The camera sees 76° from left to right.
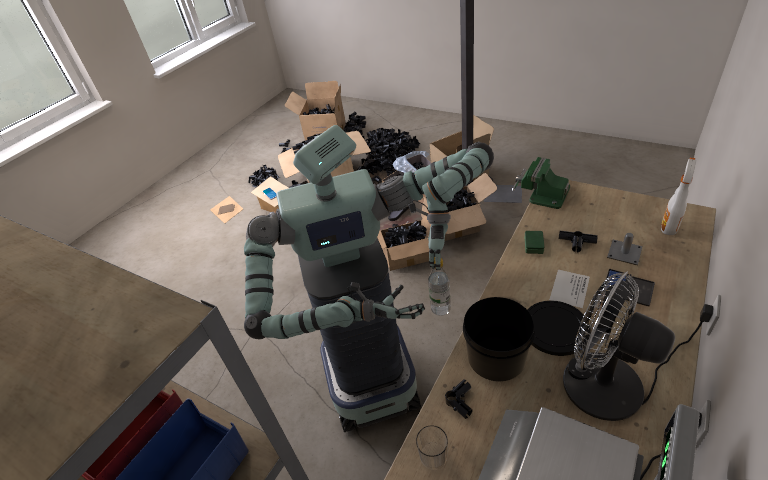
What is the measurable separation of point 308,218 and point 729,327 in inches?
46.76

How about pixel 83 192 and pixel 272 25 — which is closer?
pixel 83 192

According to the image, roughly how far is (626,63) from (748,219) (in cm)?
263.4

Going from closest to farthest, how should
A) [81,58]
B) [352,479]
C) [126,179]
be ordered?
1. [352,479]
2. [81,58]
3. [126,179]

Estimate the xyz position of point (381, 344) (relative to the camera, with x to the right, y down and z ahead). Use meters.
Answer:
(-0.010, 0.428, 2.004)

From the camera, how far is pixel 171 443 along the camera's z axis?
1.12m

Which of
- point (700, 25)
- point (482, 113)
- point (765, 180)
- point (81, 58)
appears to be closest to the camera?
point (765, 180)

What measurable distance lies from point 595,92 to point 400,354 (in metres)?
2.73

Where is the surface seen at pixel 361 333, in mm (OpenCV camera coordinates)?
(-88, 367, 1921)

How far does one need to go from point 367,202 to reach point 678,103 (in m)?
2.99

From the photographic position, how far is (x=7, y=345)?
815mm

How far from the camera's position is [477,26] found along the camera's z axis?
386.7 centimetres

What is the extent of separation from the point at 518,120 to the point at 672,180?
1.32 meters

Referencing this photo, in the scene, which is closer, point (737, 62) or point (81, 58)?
point (737, 62)

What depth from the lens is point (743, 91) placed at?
2061 mm

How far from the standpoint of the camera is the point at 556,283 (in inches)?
65.95

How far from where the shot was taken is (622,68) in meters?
3.54

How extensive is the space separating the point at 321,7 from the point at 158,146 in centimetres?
191.5

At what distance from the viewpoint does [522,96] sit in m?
4.05

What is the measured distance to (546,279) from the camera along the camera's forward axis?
5.560 ft

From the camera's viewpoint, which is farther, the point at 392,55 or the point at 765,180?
the point at 392,55

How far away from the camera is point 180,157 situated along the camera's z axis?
14.291 feet

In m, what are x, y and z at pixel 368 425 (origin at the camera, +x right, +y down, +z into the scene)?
(-0.073, 0.869, 2.291)
